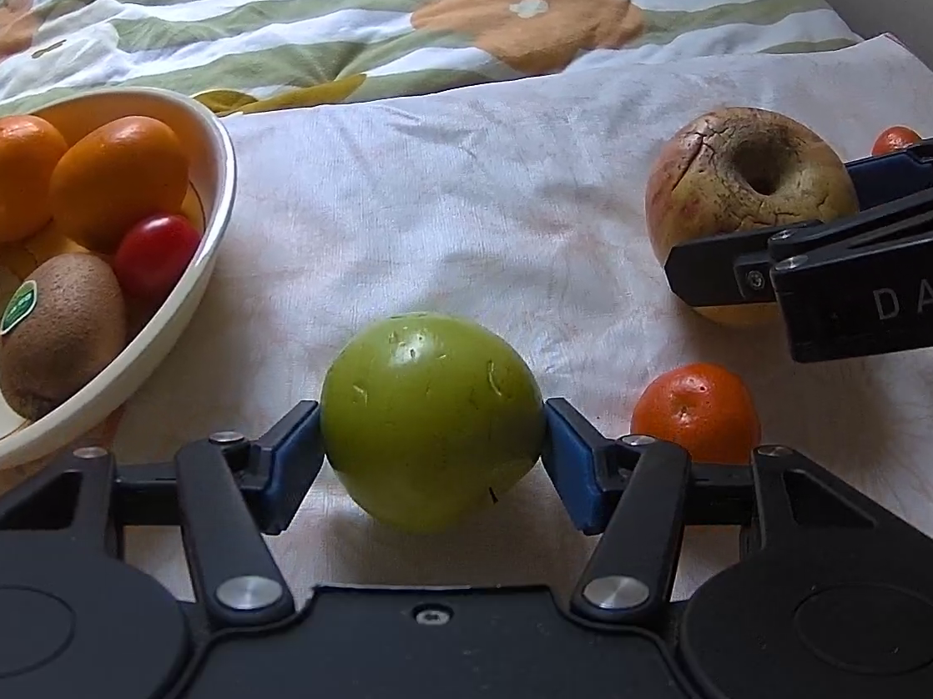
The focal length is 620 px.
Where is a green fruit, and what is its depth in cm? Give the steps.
Location: (429, 406)
Opposite edges: (334, 467), (525, 364)
Size in the image = sqrt((525 - 334)**2 + (467 - 364)**2) = 217 px
True size ~ 4.7 cm
Depth = focal length * true size / size in the image = 620 * 4.7 / 217 = 13.4 cm
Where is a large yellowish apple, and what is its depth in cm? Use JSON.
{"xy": [739, 169], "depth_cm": 16.9}
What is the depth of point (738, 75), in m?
0.301
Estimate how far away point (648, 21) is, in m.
0.714
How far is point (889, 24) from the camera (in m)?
0.740
